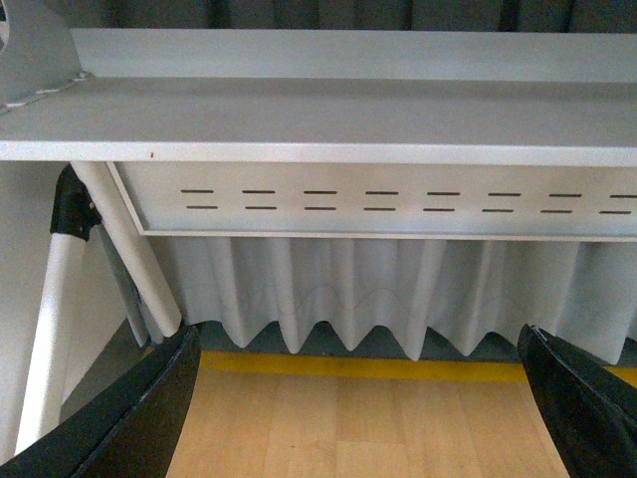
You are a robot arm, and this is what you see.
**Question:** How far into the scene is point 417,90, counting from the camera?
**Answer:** About 515 millimeters

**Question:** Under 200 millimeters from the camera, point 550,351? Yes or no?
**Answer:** Yes

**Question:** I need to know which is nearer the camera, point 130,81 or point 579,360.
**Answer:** Point 579,360

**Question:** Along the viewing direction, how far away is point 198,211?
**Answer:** About 575 millimeters

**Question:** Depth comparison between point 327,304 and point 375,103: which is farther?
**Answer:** Point 327,304

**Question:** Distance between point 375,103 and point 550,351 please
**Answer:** About 435 millimeters

